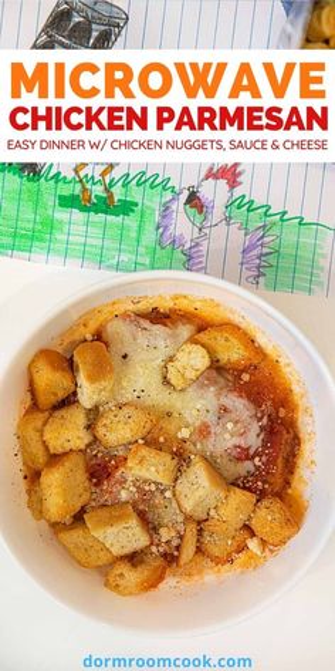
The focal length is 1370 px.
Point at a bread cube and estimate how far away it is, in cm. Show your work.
Location: (64, 486)
Endpoints: (56, 521), (74, 452)
Apparent span = sqrt((74 - 56)**2 + (521 - 452)**2) = 71 px
Physical span ~ 2.7 cm
Distance from the camera = focal length * physical span / apparent span = 1370 * 2.7 / 71 = 52.1 cm
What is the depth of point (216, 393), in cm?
53.3
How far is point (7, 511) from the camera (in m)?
0.521
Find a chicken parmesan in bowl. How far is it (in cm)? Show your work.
Location: (162, 442)
Endpoints: (91, 312), (230, 565)
Apparent span = sqrt((230 - 91)**2 + (565 - 312)**2) = 289 px
Physical span ~ 11.1 cm
Distance from the camera = focal length * physical span / apparent span = 1370 * 11.1 / 289 = 52.6 cm
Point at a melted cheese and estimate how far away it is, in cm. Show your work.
Location: (189, 403)
Endpoints: (108, 323), (253, 464)
Apparent span = sqrt((253 - 108)**2 + (464 - 323)**2) = 202 px
Physical span ~ 7.8 cm
Distance from the camera = focal length * physical span / apparent span = 1370 * 7.8 / 202 = 52.9 cm
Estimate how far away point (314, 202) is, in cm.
55.4
